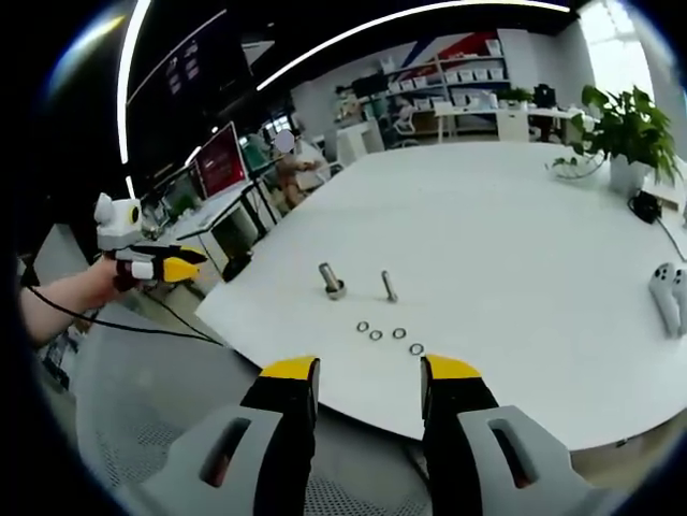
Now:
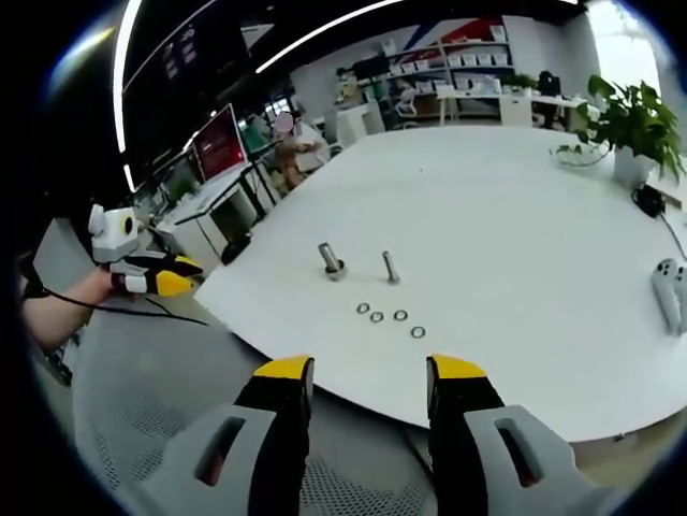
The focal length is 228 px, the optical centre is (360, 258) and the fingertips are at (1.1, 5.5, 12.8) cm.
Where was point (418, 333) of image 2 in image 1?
[416, 350]
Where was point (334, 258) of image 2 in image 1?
[334, 278]
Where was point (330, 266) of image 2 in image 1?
[330, 285]
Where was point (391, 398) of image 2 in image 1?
[392, 413]
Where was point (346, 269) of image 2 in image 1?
[345, 288]
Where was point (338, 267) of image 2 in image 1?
[338, 286]
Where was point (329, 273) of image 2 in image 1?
[328, 293]
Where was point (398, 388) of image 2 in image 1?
[398, 404]
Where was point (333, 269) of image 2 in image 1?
[333, 288]
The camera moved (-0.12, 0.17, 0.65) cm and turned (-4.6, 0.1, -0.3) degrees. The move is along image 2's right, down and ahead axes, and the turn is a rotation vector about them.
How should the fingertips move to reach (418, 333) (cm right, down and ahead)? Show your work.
In image 1: (416, 350)
Lens distortion: small
With the camera's turn undone = (416, 350) rotated by (4.6, -0.1, 0.3) degrees = (414, 330)
Shift in x = 414 - 418 = -4 px, too small to triangulate
Depth: about 27.2 cm
Right of the camera: about 7.3 cm
Down from the camera: about 9.5 cm
From the fingertips = (right, down, depth) - fingertips = (7.3, 9.5, 27.2) - (1.1, 5.5, 12.8) = (6.2, 4.0, 14.4) cm
If I closed now, would that point be between the fingertips? no
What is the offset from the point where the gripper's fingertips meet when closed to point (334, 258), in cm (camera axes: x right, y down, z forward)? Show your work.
In image 1: (334, 278)
Lens distortion: small
With the camera's turn undone = (334, 278) rotated by (4.6, -0.1, 0.3) degrees = (334, 260)
Shift in y = 260 - 258 = 2 px, too small to triangulate
Depth: about 37.5 cm
Right of the camera: about -4.4 cm
Down from the camera: about 0.1 cm
From the fingertips = (right, down, depth) - fingertips = (-4.4, 0.1, 37.5) - (1.1, 5.5, 12.8) = (-5.5, -5.4, 24.7) cm
If I closed now, would that point be between the fingertips? no
